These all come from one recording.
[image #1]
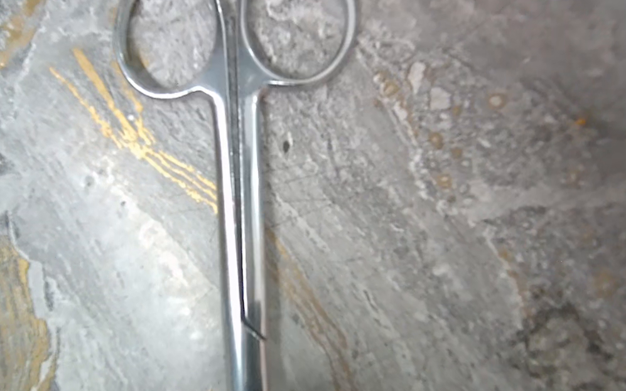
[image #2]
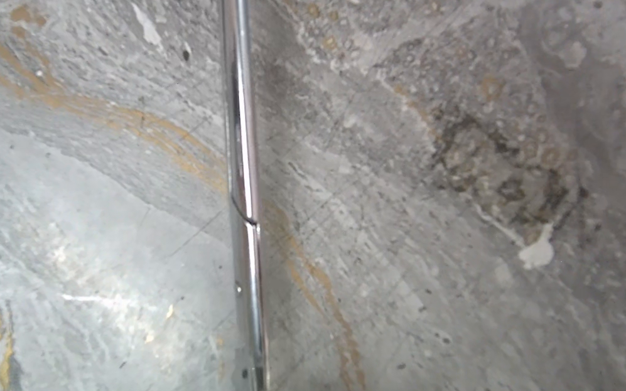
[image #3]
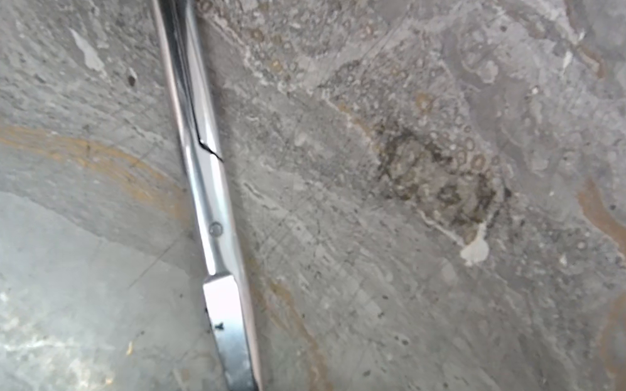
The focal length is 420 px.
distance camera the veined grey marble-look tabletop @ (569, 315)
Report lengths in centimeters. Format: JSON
{"result_cm": 12.2}
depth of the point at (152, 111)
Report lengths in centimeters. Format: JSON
{"result_cm": 10.2}
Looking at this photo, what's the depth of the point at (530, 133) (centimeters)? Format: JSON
{"result_cm": 12.4}
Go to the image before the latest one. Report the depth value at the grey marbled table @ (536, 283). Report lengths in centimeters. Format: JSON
{"result_cm": 11.0}
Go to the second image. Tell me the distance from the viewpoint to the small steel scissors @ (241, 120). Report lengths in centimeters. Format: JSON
{"result_cm": 10.6}
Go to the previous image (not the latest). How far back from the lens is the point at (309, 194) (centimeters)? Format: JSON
{"result_cm": 10.7}
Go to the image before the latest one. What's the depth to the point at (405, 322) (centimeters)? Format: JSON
{"result_cm": 10.8}
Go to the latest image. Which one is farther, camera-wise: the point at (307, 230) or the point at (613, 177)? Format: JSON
{"result": "point at (613, 177)"}
